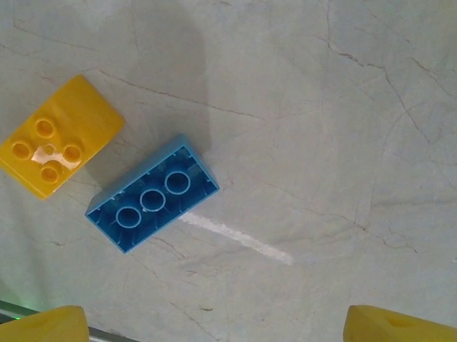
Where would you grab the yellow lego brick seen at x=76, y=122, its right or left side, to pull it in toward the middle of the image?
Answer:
right
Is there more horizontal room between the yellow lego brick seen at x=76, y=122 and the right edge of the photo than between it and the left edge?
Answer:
yes
